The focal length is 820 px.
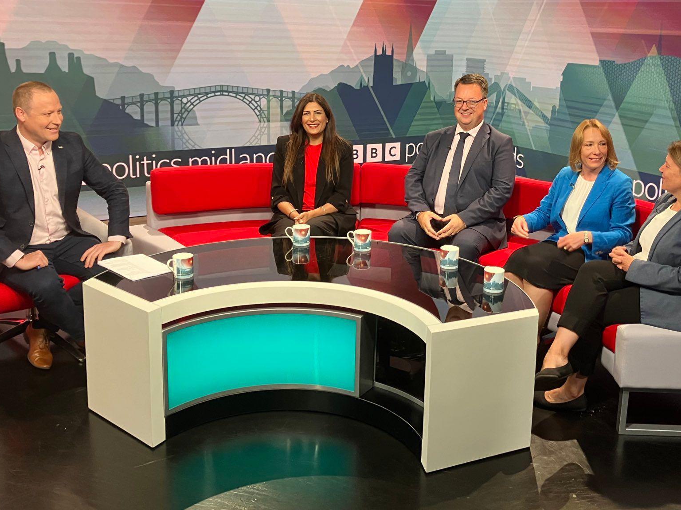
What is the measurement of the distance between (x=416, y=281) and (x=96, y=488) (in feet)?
5.10

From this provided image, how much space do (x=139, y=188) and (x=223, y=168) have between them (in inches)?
53.9

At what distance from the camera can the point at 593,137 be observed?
411cm

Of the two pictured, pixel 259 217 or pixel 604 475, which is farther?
pixel 259 217

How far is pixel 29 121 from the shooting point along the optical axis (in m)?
4.12

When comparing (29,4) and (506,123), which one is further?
(506,123)

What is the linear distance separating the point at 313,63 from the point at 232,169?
189cm

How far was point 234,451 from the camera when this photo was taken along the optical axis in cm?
344

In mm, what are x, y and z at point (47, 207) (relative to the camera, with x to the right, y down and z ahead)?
(-1522, -245, 4293)

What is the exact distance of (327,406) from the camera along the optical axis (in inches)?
149

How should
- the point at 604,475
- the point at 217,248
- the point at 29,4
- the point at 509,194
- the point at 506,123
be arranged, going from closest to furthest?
the point at 604,475, the point at 217,248, the point at 509,194, the point at 29,4, the point at 506,123

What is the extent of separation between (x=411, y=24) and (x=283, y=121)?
144 centimetres

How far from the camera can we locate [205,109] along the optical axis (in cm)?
642

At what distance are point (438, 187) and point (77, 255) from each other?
210cm

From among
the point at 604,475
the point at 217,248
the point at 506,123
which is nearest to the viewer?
the point at 604,475

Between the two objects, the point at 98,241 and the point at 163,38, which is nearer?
the point at 98,241

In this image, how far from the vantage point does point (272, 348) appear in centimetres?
376

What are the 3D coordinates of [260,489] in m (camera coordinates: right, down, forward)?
(-0.31, 0.90, 3.16)

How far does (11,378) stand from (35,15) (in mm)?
2790

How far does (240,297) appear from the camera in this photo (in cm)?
348

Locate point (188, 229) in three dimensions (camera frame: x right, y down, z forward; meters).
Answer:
(-0.94, -0.15, 5.08)

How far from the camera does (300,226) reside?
4.06 metres

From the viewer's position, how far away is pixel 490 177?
4825mm
